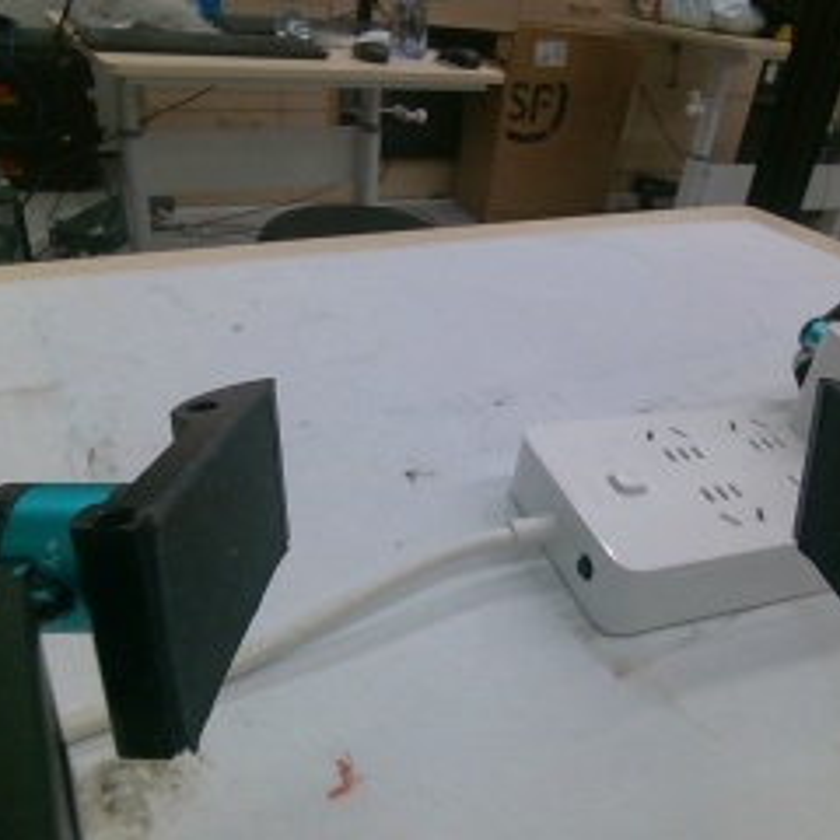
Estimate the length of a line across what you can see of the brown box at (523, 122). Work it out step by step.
Physical span ≈ 56.5 cm
Endpoints: (468, 115), (617, 136)
Apparent span = √((617 − 468)² + (136 − 115)²) = 150 px
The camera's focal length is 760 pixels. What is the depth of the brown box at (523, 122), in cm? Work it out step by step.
Distance from the camera = focal length × physical span / apparent span = 760 × 56.5 / 150 = 286.3 cm
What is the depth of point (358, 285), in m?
0.479
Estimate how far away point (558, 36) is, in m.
2.504
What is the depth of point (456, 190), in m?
2.860
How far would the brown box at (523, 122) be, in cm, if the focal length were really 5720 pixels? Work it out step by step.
Distance from the camera = focal length × physical span / apparent span = 5720 × 56.5 / 150 = 2154.5 cm
